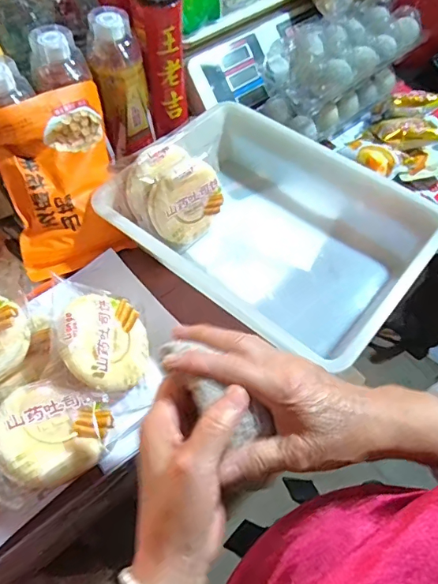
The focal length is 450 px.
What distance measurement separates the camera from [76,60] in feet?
1.710

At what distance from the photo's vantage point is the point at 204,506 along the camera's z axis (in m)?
0.256

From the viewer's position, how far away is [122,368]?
17.24 inches

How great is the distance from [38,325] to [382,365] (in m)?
1.154

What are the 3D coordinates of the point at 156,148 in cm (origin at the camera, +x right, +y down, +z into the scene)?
(-7.0, -16.2, 51.1)

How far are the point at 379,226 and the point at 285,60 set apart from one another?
27.8cm

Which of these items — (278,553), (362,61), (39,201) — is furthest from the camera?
(362,61)

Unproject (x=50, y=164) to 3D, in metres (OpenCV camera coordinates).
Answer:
(-0.185, -0.141, 0.503)

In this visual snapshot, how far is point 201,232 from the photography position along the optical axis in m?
0.545

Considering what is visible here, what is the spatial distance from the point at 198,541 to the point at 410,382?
4.218 ft

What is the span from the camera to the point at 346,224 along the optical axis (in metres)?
0.566

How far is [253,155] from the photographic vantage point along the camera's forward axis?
0.617m

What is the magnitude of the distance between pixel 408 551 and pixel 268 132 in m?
0.501

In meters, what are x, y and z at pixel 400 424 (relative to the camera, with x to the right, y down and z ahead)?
(0.117, 0.085, 0.291)

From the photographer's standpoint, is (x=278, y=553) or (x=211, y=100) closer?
(x=278, y=553)

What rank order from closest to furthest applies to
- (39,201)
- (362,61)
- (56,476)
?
1. (56,476)
2. (39,201)
3. (362,61)

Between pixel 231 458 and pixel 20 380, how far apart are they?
0.820ft

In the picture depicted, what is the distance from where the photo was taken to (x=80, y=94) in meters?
0.516

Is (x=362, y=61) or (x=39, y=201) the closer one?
(x=39, y=201)

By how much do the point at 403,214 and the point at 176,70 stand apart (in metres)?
0.343

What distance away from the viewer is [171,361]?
0.296m

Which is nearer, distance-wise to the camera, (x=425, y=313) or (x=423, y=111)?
(x=423, y=111)

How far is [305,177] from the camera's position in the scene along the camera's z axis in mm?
582
